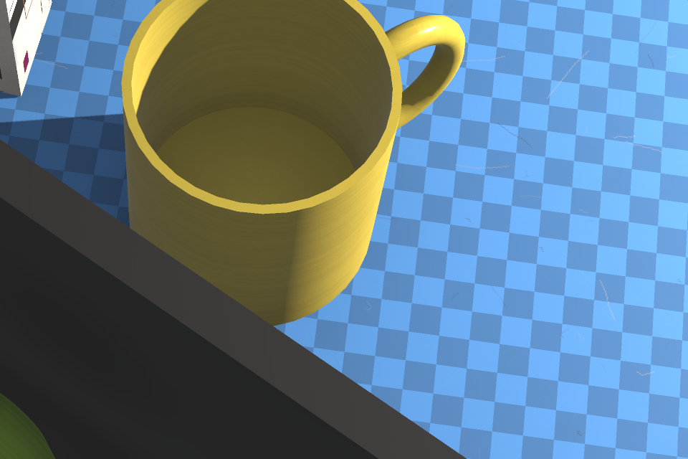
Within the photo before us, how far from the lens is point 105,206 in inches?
25.94

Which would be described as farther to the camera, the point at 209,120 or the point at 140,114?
the point at 209,120

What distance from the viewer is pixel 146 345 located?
49.6 cm

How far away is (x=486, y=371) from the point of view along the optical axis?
0.646 m

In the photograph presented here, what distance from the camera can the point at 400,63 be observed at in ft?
2.268

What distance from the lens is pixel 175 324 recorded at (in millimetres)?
467

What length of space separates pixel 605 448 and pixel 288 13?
0.181 m

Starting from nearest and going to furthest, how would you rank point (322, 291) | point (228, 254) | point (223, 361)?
point (223, 361) → point (228, 254) → point (322, 291)

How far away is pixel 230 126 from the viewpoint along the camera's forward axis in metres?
0.671

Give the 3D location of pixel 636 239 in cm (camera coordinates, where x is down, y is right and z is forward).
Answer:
(0.3, 10.4, 67.0)

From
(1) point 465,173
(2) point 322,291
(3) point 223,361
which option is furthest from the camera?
(1) point 465,173

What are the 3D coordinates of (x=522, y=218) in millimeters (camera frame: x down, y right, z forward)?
(-4, 64, 670)

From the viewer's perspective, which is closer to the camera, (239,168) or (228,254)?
(228,254)

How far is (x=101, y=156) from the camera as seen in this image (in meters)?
0.666

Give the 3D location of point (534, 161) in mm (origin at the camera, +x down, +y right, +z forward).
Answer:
(-25, 69, 680)

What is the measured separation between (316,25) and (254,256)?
3.18 inches

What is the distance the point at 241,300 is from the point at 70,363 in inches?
3.20

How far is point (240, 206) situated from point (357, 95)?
86 mm

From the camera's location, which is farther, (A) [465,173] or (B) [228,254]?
(A) [465,173]

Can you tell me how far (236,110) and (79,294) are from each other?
189mm

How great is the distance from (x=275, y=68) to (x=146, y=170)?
0.302 feet

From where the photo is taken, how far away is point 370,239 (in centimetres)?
66.2

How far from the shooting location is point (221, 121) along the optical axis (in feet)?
2.202
